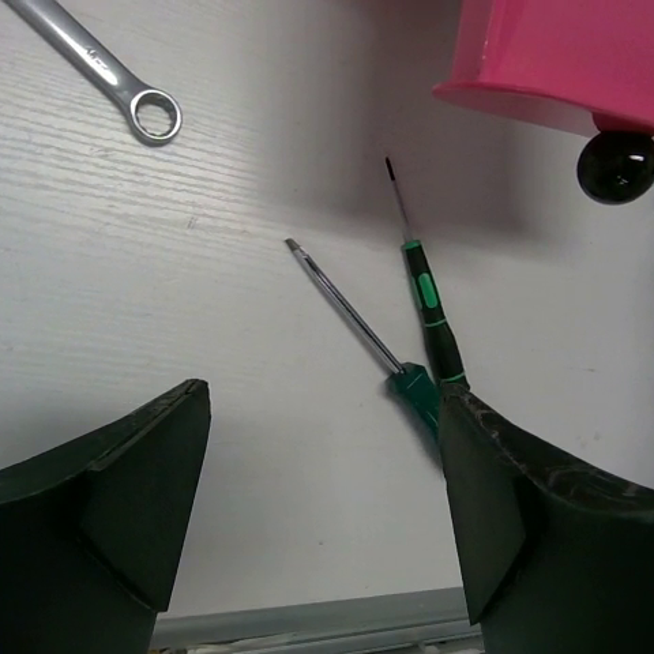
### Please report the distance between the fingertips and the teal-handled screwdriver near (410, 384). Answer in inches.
6.5 inches

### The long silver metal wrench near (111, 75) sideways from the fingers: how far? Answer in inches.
3.9 inches to the left

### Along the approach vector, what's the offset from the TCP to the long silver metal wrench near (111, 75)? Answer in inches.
6.2 inches

